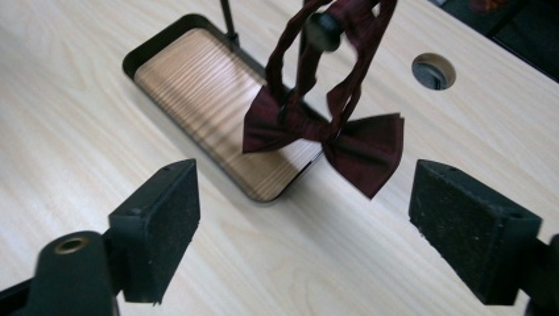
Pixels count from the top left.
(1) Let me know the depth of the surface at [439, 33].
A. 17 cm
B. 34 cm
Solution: B. 34 cm
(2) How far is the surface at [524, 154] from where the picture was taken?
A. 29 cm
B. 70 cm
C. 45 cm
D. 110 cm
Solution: A. 29 cm
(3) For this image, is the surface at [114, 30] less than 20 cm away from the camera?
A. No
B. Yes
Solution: A. No
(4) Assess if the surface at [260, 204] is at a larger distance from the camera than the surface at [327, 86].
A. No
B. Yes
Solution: A. No
